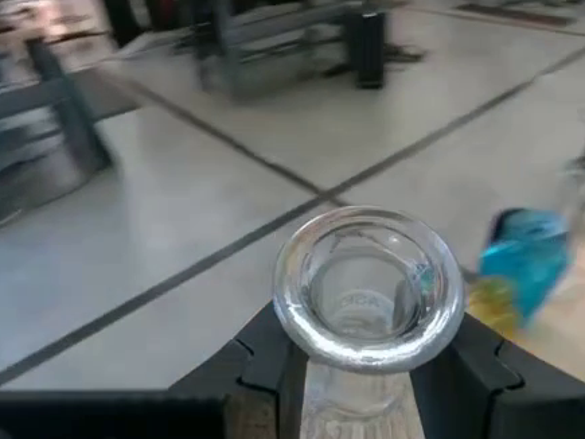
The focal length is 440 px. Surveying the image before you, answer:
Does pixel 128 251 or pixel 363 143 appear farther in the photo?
pixel 363 143

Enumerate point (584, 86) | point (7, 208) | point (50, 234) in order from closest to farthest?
point (50, 234), point (7, 208), point (584, 86)

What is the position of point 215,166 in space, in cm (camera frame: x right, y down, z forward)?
(-45.6, -31.9, 267.5)

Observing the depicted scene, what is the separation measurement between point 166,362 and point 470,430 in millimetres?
1627

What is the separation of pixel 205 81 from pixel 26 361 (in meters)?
2.855

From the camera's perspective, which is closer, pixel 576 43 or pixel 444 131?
pixel 444 131

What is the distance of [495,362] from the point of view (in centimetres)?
6.4

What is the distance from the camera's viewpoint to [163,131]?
10.417ft

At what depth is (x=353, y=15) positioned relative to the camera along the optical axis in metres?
3.242

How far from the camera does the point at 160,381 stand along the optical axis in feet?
4.891

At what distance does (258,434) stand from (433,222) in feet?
6.824

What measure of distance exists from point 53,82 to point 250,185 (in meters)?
1.294

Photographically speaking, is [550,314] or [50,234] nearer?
[550,314]

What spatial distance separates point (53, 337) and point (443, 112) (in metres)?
2.615

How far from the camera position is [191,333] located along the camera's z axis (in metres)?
1.644

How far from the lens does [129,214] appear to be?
2.340 m

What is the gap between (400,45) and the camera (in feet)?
13.052

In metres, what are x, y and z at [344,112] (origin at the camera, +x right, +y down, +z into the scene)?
(0.379, -0.761, 3.108)

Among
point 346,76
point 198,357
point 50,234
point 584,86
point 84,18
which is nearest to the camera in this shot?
point 198,357

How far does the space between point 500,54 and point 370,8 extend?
4.651ft

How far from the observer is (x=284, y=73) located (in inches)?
153.05

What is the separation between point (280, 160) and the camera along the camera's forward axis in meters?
2.637

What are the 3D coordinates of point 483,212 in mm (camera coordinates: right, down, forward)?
(921, -36, 2040)
